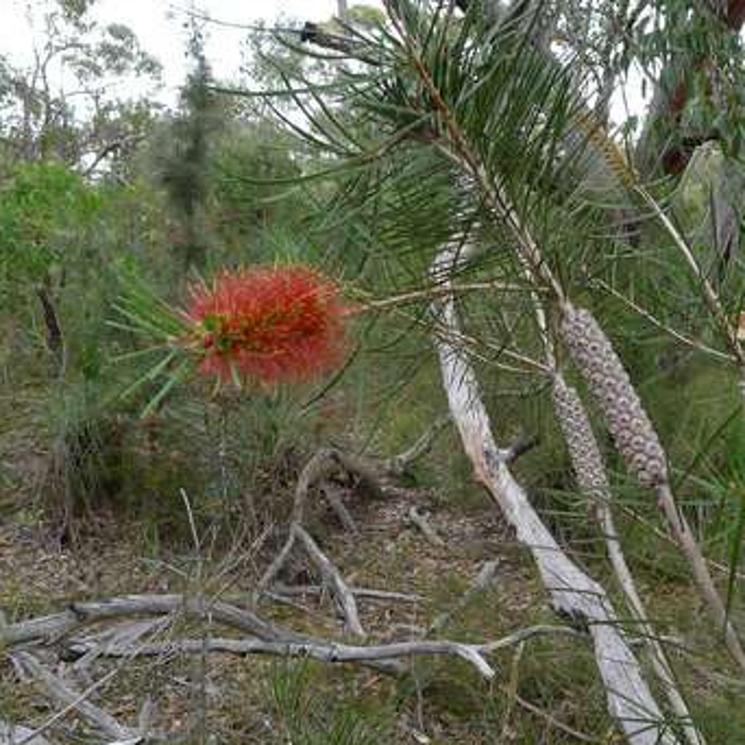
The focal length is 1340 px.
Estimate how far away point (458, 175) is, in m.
0.813
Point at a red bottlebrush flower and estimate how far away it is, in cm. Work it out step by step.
Position in the image: (269, 325)
Opposite edges: (192, 327), (345, 321)
Size in the image = √((345 − 192)² + (327 − 321)²) = 153 px
Actual size ≈ 8.6 cm
Depth = focal length × actual size / size in the image = 1340 × 8.6 / 153 = 75.3 cm
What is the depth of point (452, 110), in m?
0.776
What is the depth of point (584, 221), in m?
0.858
